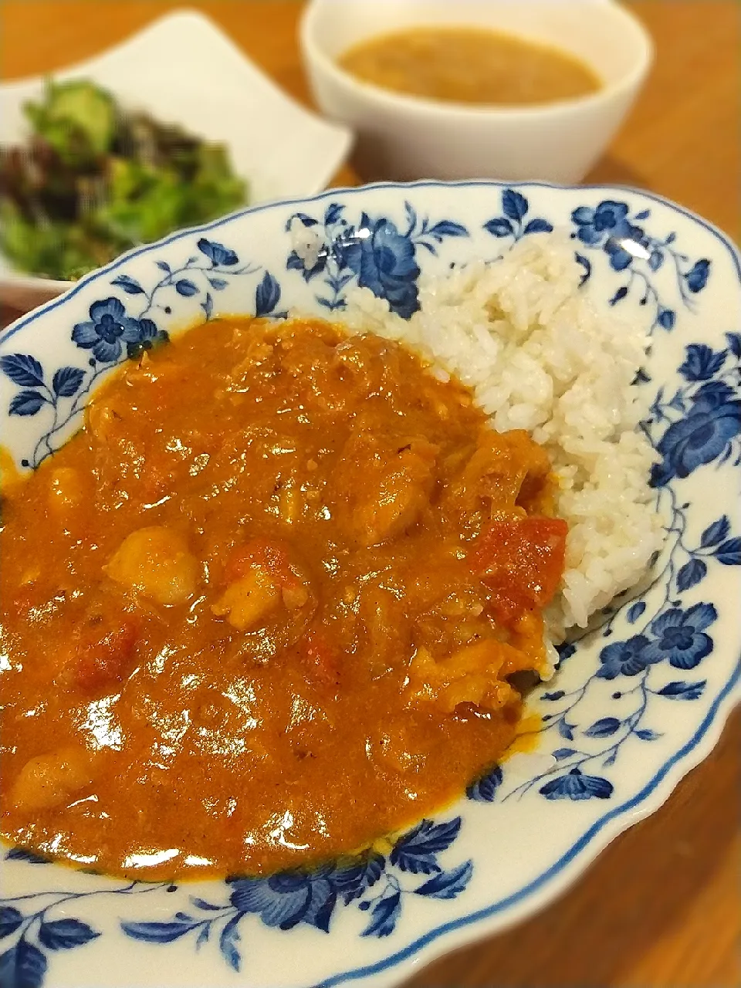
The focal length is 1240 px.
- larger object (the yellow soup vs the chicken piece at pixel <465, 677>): yellow soup
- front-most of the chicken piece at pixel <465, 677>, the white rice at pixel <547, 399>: chicken piece
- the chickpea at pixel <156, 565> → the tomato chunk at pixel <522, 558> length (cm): 8
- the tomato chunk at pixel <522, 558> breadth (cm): 2
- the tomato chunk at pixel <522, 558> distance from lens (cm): 27
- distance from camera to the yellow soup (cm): 46
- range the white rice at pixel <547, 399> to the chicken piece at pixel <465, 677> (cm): 8
